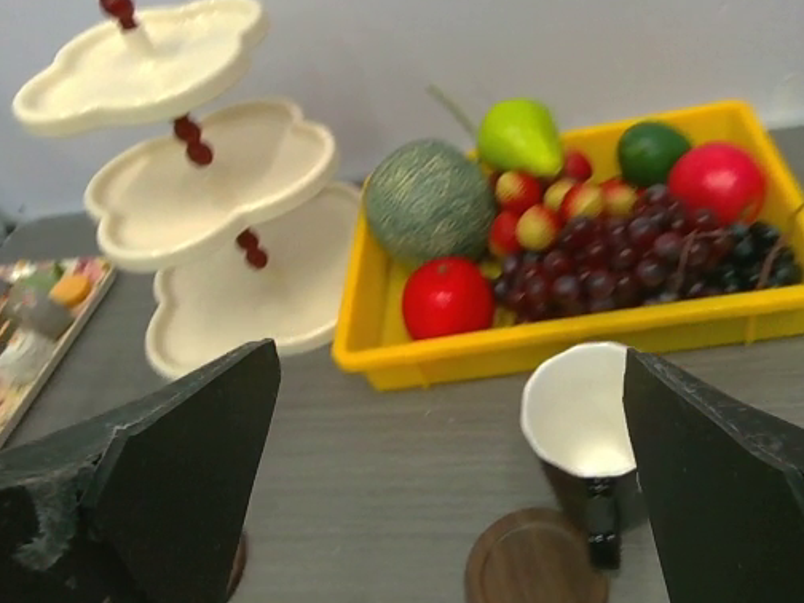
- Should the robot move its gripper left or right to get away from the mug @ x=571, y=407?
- left
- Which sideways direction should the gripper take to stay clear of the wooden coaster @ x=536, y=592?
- left
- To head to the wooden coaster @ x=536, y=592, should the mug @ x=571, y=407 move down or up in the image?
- down
